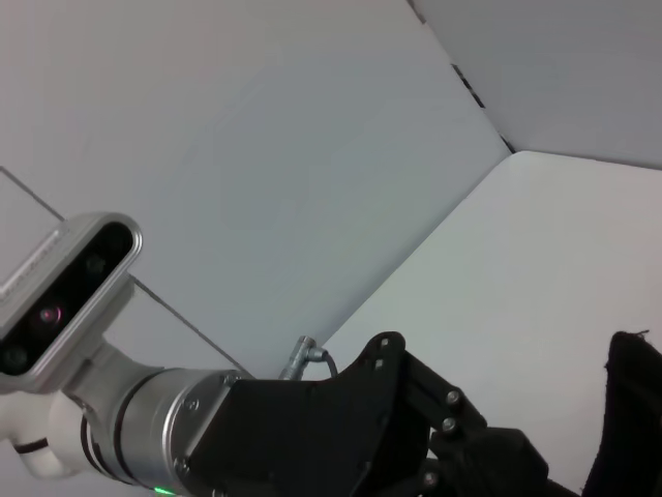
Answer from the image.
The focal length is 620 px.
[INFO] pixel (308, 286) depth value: 28 inches
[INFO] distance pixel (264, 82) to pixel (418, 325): 11 inches
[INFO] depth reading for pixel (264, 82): 25 inches
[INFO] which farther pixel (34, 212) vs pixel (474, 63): pixel (474, 63)
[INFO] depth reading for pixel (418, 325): 25 inches
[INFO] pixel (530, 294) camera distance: 22 inches
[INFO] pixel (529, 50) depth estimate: 23 inches
